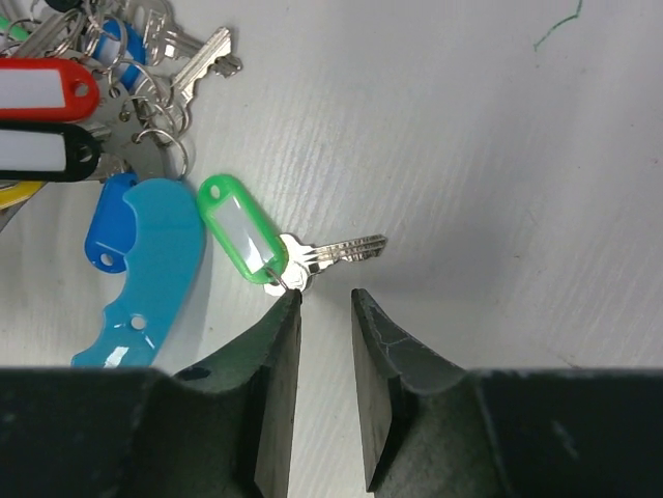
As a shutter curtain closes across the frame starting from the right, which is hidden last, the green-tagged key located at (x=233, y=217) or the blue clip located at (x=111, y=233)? the blue clip
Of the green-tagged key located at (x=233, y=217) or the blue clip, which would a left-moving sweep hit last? the blue clip
